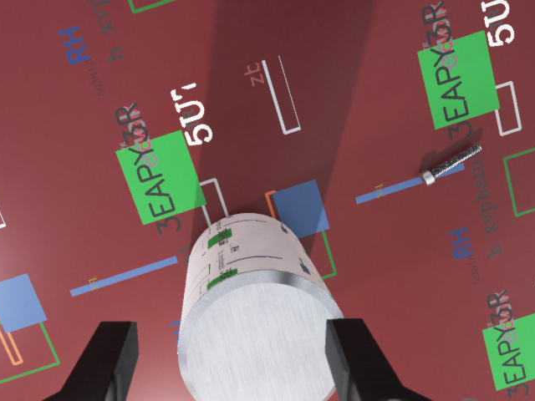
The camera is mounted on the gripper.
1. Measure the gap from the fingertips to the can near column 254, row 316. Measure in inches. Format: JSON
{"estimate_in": 2.9}
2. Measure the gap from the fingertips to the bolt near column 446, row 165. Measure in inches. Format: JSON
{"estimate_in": 8.7}
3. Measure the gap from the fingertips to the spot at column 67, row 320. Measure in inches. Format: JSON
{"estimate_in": 8.5}
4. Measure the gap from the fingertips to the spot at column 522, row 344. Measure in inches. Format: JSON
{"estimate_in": 11.3}
